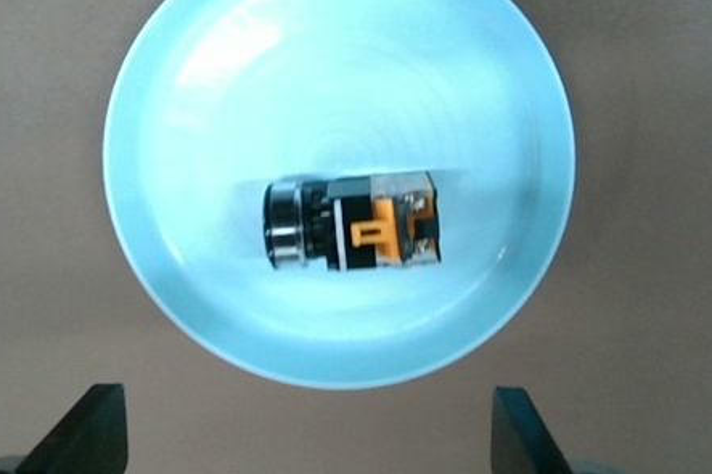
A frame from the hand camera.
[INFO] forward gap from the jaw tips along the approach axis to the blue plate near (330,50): 9 centimetres
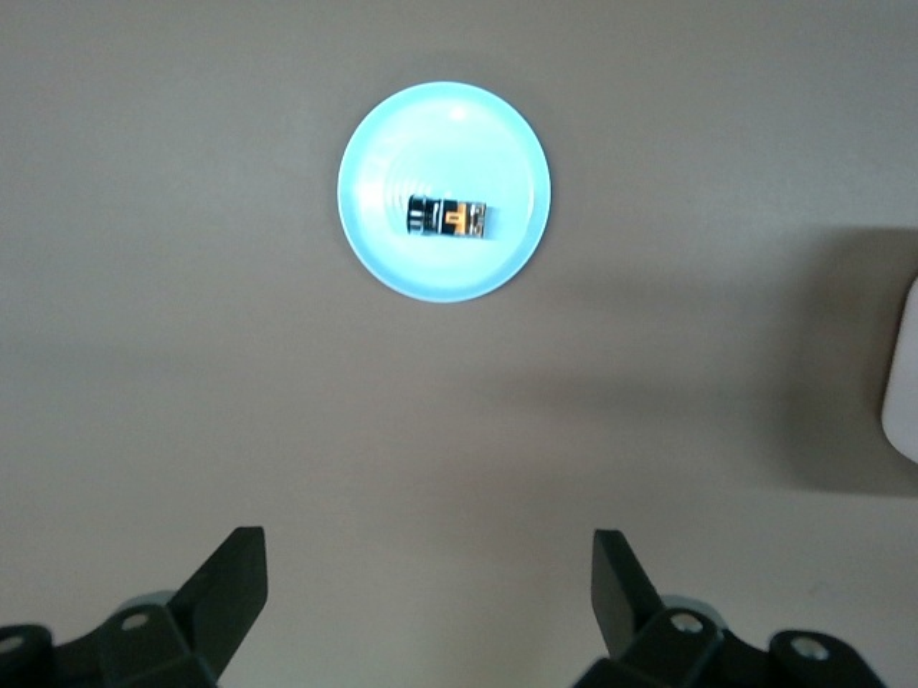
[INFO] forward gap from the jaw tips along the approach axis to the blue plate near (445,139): 34 centimetres
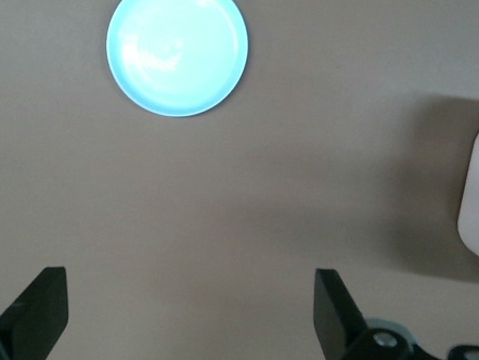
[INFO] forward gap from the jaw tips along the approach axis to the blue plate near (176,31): 41 centimetres
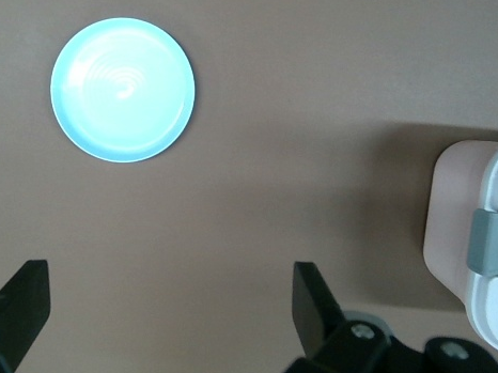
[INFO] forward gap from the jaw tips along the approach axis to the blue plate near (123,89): 39 centimetres
